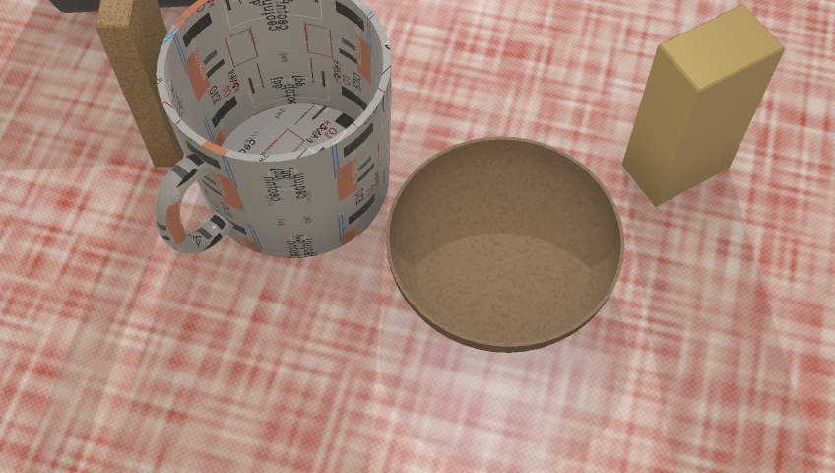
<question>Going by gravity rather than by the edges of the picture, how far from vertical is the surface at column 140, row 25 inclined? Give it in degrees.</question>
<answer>0</answer>
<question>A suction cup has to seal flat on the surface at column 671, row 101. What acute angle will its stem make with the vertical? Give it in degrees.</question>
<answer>90</answer>
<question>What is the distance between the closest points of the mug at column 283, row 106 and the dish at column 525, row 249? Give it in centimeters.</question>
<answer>0.9</answer>
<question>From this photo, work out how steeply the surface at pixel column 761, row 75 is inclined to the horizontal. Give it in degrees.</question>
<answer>90</answer>
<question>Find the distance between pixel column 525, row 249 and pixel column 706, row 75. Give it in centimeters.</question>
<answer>11.2</answer>
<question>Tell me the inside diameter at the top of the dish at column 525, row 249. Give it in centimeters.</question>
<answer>9.9</answer>
